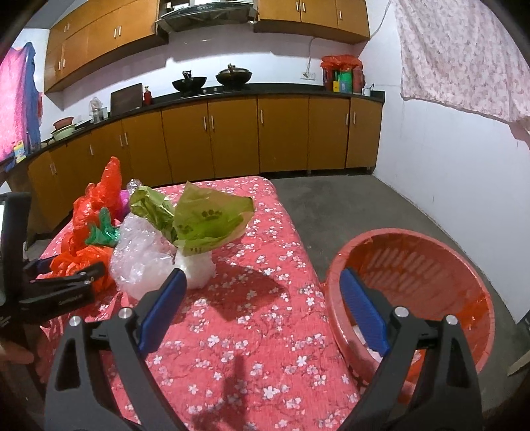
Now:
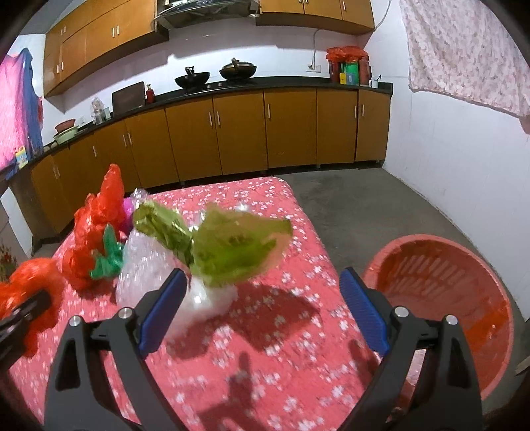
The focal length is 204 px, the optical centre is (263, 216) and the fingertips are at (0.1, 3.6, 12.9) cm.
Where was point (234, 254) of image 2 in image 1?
[206, 227]
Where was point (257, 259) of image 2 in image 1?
[225, 231]
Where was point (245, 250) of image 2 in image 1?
[215, 223]
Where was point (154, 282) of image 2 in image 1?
[144, 256]
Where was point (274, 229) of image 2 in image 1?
[241, 207]
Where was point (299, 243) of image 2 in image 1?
[275, 231]
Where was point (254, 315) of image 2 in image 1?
[229, 290]
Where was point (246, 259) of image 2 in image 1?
[216, 231]
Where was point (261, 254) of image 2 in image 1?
[229, 228]
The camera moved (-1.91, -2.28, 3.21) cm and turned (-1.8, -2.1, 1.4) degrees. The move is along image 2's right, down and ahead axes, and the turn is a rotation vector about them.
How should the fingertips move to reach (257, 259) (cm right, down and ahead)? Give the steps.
Same point in image 1: (225, 231)
Lens distortion: small
Without the rotation = (225, 231) rotated by (1.8, 2.1, -1.4) degrees = (233, 225)
Parallax in y = 225 − 259 = -34 px
Pixels from centre = 225 − 216 = 9 px
Depth = (focal length × move down − pixels from centre × move ahead) / parallax = (204 × (-2.28) − 9 × 3.21) / (-34) = (-465.12 − 28.89) / (-34) = -494.01 / (-34) = 14.5 cm
Right of the camera = (x − centre x) × depth / focal length = (257 − 263) × 14.5 / 204 = -0.4 cm
Down from the camera = (y − centre y) × depth / focal length = (259 − 216) × 14.5 / 204 = 3.1 cm
From the fingertips = (right, down, depth) − fingertips = (-0.4, 3.1, 14.5) − (0.1, 3.6, 12.9) = (-0.5, -0.5, 1.6) cm
Between the fingers? no
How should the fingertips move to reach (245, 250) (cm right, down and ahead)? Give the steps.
Same point in image 1: (215, 223)
Lens distortion: small
Without the rotation = (215, 223) rotated by (1.8, 2.1, -1.4) degrees = (223, 218)
Parallax in y = 218 − 250 = -32 px
Pixels from centre = 218 − 216 = 2 px
Depth = (focal length × move down − pixels from centre × move ahead) / parallax = (204 × (-2.28) − 2 × 3.21) / (-32) = (-465.12 − 6.42) / (-32) = -471.54 / (-32) = 14.7 cm
Right of the camera = (x − centre x) × depth / focal length = (245 − 263) × 14.7 / 204 = -1.3 cm
Down from the camera = (y − centre y) × depth / focal length = (250 − 216) × 14.7 / 204 = 2.4 cm
From the fingertips = (right, down, depth) − fingertips = (-1.3, 2.4, 14.7) − (0.1, 3.6, 12.9) = (-1.4, -1.2, 1.8) cm
Between the fingers? no
